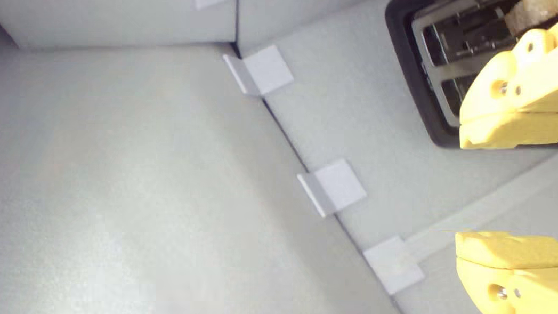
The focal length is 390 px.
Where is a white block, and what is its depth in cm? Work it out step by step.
Pixel: (333, 186)
Edges: (323, 168), (343, 208)
Apparent size = sqrt((343 - 323)^2 + (208 - 168)^2) = 45 px
True size: about 7.0 cm
Depth = focal length * true size / apparent size = 390 * 7.0 / 45 = 60.7 cm
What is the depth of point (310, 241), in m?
0.519
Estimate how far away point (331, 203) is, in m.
0.602
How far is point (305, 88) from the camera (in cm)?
65.8
